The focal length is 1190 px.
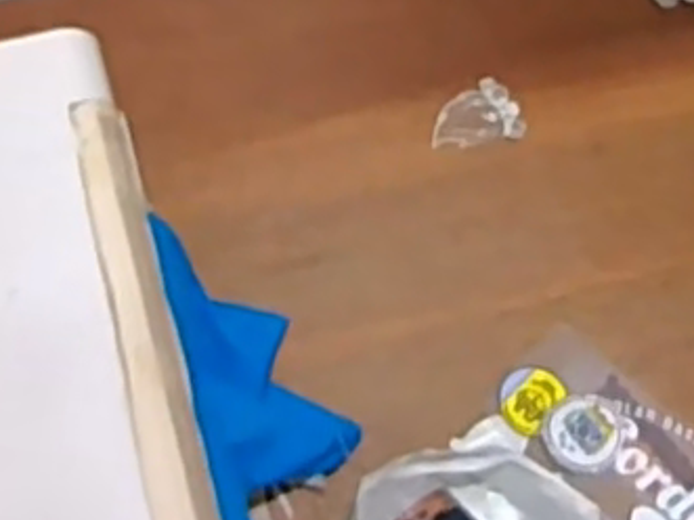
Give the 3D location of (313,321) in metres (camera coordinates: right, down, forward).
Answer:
(-0.026, 0.047, 0.938)

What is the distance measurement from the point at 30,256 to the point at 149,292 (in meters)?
0.08

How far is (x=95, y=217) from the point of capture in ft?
2.54

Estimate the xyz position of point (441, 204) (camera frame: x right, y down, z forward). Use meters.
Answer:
(0.078, -0.047, 0.977)

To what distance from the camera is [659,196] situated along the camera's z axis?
1007mm

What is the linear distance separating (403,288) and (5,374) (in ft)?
1.06

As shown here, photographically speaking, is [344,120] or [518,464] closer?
[518,464]

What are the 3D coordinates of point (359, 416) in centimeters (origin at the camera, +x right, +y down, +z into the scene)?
(1.0, 11.4, 89.1)

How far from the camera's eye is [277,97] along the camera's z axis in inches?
42.19

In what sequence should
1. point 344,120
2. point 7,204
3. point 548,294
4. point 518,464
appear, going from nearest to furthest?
point 7,204 → point 518,464 → point 548,294 → point 344,120

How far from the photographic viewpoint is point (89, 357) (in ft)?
2.50

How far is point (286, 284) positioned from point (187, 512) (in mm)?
286

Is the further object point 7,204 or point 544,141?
point 544,141

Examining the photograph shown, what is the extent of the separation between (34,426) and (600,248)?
46.6 centimetres

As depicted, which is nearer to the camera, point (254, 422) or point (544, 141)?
point (254, 422)

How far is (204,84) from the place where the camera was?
3.567 ft

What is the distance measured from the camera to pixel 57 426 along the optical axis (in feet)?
2.46

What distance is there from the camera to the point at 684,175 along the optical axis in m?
1.02

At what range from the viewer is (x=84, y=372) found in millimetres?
758

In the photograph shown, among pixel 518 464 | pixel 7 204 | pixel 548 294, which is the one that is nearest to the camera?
pixel 7 204

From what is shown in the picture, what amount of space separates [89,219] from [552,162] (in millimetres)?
421

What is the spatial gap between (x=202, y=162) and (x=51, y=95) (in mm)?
224

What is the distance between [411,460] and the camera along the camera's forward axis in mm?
849
